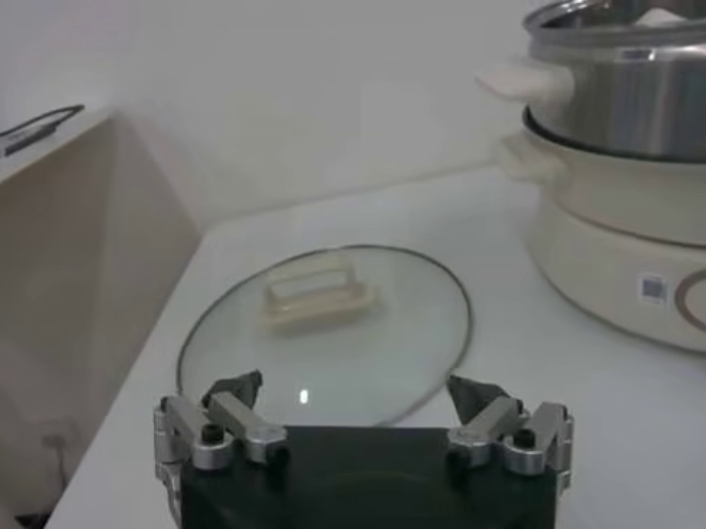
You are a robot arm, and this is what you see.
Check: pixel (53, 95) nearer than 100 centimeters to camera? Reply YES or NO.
YES.
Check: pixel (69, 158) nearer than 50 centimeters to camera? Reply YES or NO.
NO.
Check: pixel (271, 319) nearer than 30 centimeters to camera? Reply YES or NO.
NO.
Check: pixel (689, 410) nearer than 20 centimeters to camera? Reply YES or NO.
NO.
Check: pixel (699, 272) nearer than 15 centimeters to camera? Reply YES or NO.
NO.
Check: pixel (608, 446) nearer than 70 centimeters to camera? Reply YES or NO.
YES.
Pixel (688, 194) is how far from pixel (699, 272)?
Roughly 6 centimeters.
